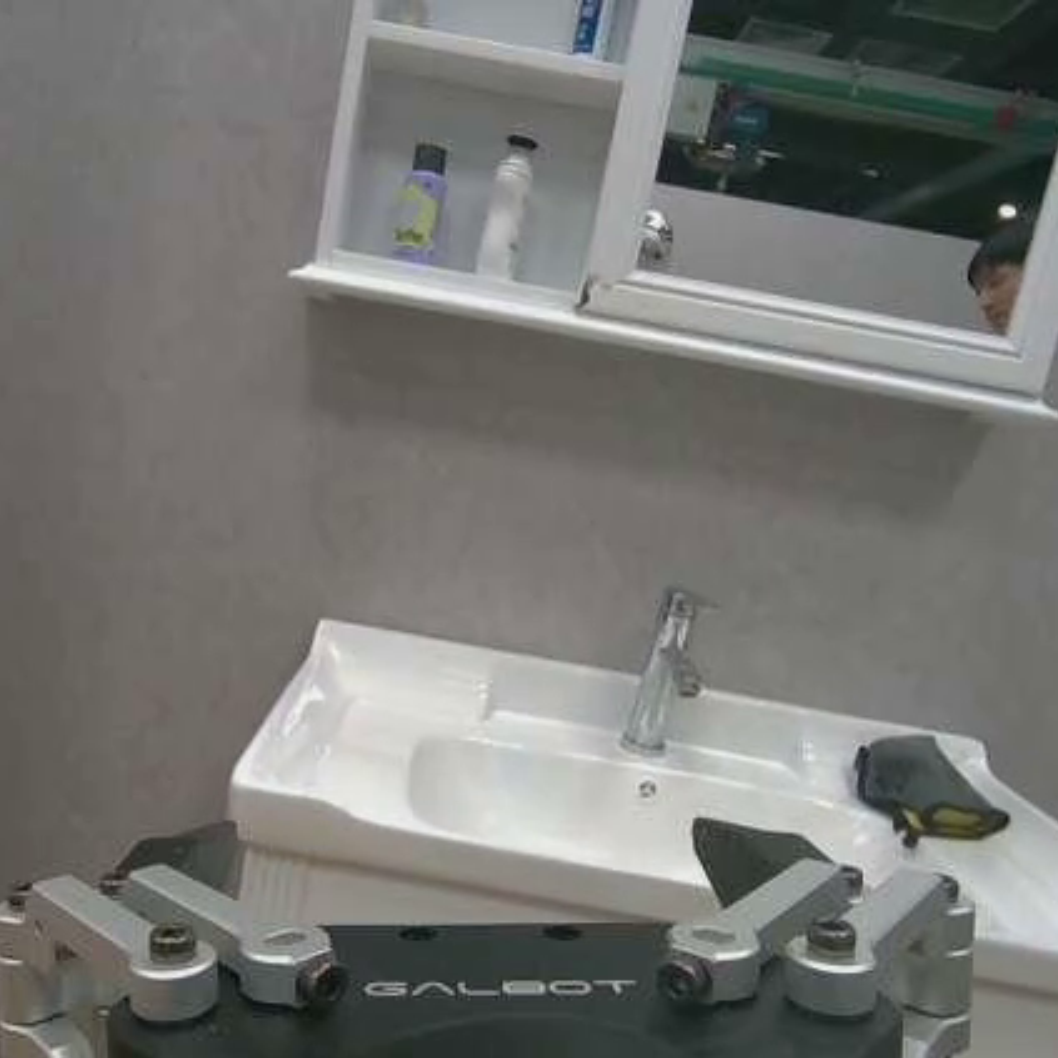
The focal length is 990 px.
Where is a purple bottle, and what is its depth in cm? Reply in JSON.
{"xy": [421, 198], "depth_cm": 101.0}
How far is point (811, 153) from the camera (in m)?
0.989
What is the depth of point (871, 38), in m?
0.958
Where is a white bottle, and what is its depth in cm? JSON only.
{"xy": [508, 193], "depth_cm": 101.2}
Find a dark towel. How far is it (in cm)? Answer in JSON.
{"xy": [909, 781], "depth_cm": 106.3}
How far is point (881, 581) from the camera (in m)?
1.147
